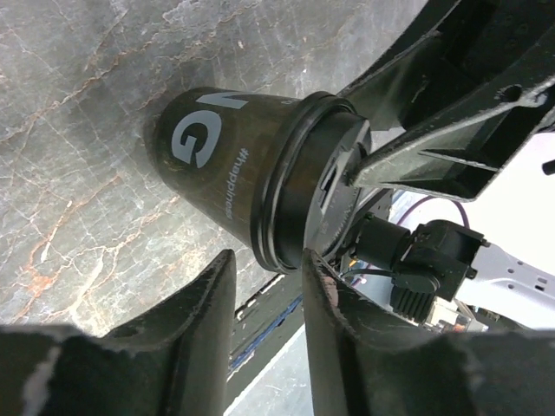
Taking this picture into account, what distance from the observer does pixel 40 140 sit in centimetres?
16.6

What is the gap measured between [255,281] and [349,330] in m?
0.291

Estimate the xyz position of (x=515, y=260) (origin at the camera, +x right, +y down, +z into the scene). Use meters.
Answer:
(0.262, 0.058, 0.414)

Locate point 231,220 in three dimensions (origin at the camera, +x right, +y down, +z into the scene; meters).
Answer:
(-0.021, 0.006, 0.170)

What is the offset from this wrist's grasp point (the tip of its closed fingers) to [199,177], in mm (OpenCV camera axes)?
(-34, -34, 30)

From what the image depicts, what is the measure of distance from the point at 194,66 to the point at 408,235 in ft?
1.198

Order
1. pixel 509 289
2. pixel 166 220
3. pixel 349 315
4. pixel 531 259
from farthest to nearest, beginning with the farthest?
pixel 531 259
pixel 509 289
pixel 166 220
pixel 349 315

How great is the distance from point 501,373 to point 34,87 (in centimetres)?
18.7

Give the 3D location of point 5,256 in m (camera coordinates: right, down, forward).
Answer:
(-0.126, 0.022, 0.170)

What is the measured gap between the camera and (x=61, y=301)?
7.88 inches

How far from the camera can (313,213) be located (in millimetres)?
153

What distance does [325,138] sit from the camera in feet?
0.495

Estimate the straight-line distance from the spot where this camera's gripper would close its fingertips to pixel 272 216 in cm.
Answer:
1.6

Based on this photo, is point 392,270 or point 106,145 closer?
point 106,145

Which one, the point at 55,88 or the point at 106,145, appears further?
the point at 106,145

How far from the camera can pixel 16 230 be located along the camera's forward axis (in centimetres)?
17.0

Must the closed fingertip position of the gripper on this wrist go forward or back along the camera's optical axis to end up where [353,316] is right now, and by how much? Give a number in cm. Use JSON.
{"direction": "back", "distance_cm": 6.7}

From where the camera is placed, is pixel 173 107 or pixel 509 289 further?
pixel 509 289

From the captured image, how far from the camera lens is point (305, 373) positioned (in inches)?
21.62

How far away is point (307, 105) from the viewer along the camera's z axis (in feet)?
0.506

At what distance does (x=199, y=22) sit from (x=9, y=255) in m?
0.156

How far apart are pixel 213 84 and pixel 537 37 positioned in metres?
0.176

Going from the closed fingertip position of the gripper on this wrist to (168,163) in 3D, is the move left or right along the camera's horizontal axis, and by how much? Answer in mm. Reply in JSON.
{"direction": "left", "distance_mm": 54}

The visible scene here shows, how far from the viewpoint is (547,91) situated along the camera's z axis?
179 mm

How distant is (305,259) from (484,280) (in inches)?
13.95

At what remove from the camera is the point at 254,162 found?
15.5 centimetres

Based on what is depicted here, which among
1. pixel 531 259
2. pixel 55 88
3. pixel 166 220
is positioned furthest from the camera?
pixel 531 259
